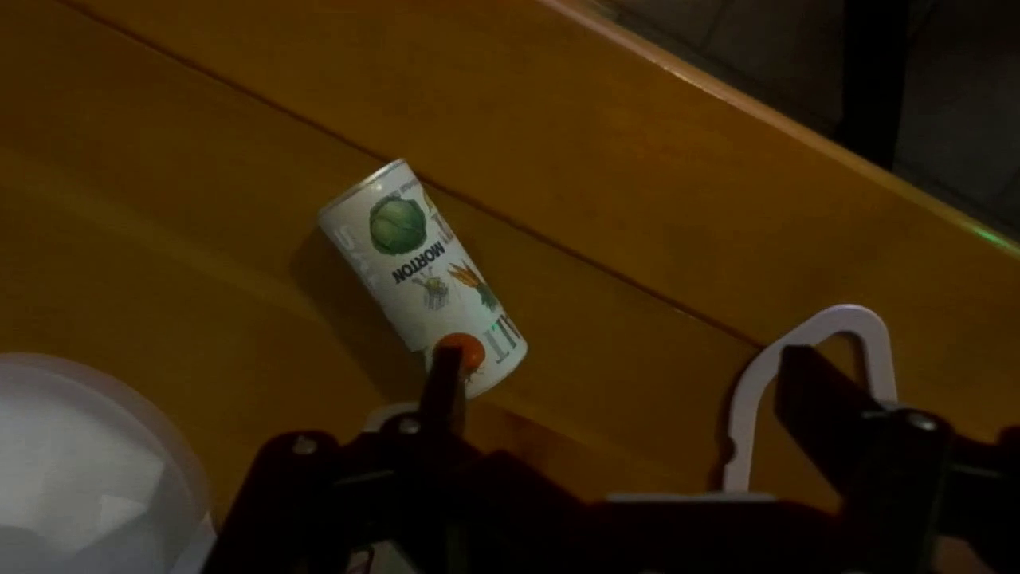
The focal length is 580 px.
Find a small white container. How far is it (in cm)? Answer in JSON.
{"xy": [384, 224], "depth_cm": 20.3}
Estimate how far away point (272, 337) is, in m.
0.272
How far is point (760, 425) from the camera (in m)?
0.266
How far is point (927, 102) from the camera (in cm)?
99.8
